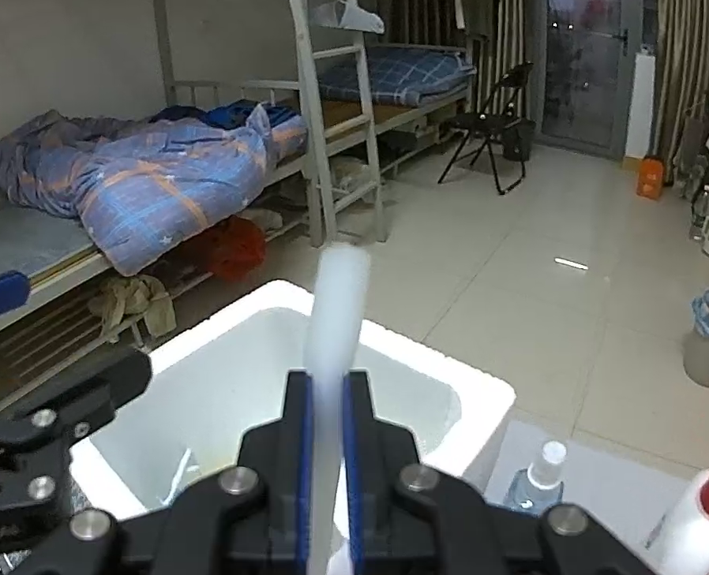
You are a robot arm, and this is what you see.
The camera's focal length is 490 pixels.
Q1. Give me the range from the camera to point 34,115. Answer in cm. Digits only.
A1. 174.8

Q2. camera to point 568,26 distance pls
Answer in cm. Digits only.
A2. 299.7

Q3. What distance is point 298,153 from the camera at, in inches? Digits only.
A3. 77.8

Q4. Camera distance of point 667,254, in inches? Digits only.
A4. 83.2

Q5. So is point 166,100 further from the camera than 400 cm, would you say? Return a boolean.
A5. false

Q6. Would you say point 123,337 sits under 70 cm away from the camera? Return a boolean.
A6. false

